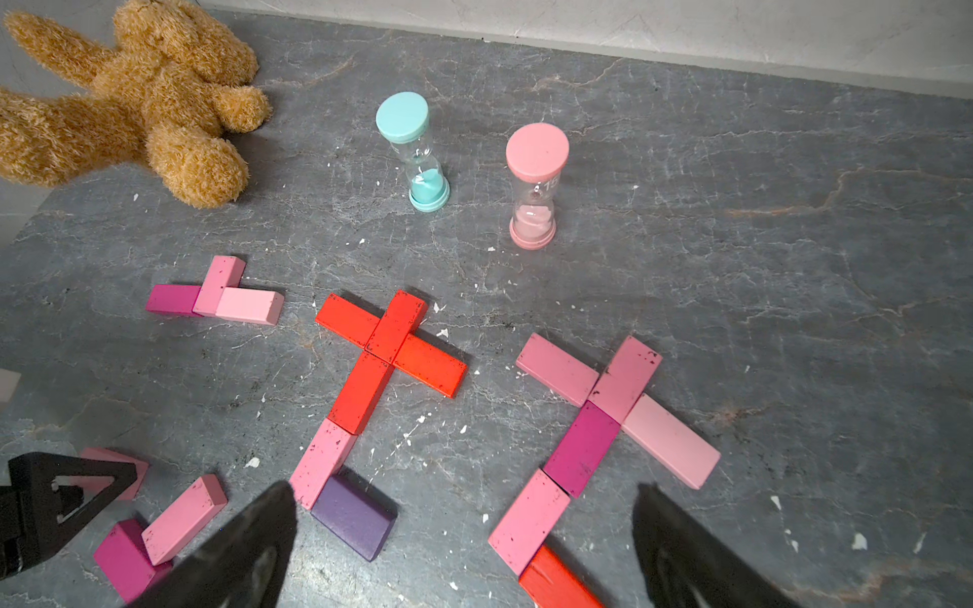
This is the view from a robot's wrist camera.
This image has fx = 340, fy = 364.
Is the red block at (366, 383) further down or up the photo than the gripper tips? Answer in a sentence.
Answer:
In the photo, the red block at (366, 383) appears further up.
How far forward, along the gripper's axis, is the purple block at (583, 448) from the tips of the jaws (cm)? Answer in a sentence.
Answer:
Along where the gripper points, the separation between its tips and the purple block at (583, 448) is 11.8 centimetres.
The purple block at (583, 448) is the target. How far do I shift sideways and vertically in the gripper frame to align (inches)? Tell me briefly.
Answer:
It's 3.3 inches right and 4.4 inches down.
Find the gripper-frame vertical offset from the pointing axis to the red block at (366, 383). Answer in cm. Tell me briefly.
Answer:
It's 9.8 centimetres down in the gripper's frame.
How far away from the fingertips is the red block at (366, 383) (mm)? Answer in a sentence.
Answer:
The red block at (366, 383) lies roughly 214 millimetres from the fingertips.
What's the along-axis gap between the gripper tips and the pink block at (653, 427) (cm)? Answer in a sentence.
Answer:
The forward distance from the fingertips along the gripper's pointing direction to the pink block at (653, 427) is 12.3 centimetres.
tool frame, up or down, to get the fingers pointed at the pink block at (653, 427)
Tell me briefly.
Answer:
Move the gripper down.
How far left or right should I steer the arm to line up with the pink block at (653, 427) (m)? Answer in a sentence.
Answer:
Laterally, the pink block at (653, 427) lies away from the gripper tips by 0.133 metres right.
